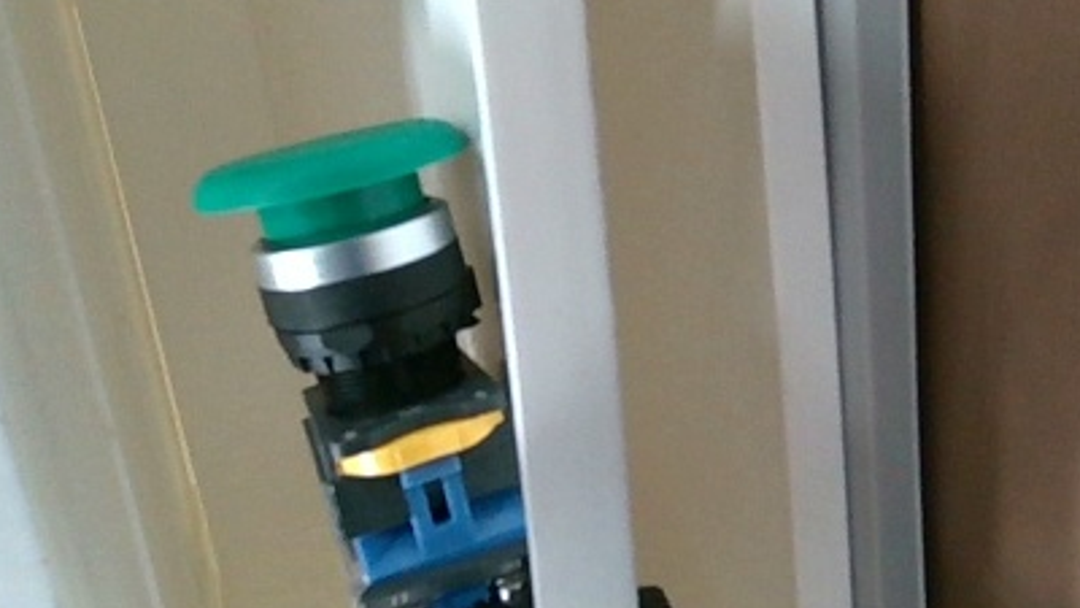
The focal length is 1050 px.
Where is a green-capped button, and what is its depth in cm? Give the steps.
Position in the image: (346, 185)
Edge pixels: (323, 140), (347, 237)
Size in pixels = √((347 - 323)² + (237 - 140)²) = 100 px
True size ≈ 1.3 cm
Distance = focal length × true size / size in pixels = 1050 × 1.3 / 100 = 13.7 cm
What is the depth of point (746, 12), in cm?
18.2
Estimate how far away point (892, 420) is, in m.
0.200
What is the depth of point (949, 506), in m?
0.205
